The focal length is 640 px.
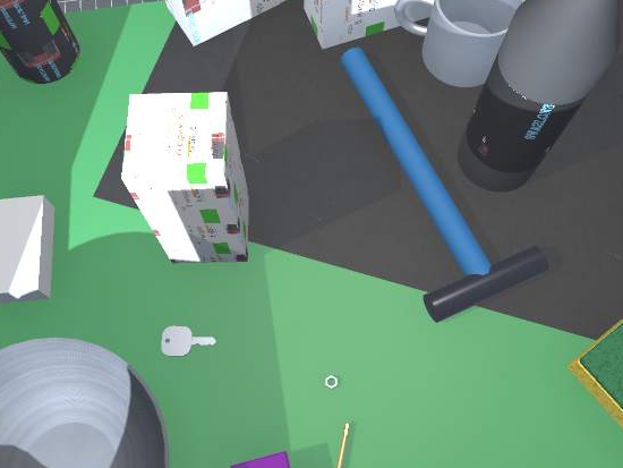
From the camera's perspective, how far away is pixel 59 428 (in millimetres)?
535

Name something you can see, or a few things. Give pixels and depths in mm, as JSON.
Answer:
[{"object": "key", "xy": [181, 341], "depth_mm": 564}, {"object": "block", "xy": [18, 249], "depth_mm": 568}, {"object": "mug", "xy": [471, 11], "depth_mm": 676}, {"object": "hammer", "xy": [441, 207], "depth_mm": 587}]

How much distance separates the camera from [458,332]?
570 millimetres

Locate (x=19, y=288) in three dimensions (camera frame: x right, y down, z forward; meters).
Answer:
(-0.253, 0.047, 0.555)

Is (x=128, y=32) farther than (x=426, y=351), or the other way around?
(x=128, y=32)

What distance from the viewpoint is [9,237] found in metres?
0.57

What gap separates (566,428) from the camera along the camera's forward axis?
1.772 feet

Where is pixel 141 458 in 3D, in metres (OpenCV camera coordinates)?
(-0.136, 0.179, 0.516)

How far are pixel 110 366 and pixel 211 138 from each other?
203 mm

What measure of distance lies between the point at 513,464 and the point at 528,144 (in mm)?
261

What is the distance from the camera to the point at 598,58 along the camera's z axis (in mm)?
441

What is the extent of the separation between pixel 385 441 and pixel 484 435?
0.08 meters

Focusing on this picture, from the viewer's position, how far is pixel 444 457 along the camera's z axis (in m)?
0.53

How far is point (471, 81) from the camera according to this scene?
655 mm

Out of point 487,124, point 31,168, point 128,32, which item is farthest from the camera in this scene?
point 128,32

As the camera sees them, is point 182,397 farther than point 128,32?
No

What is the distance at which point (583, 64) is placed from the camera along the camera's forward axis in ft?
1.45

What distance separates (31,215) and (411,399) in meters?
0.37
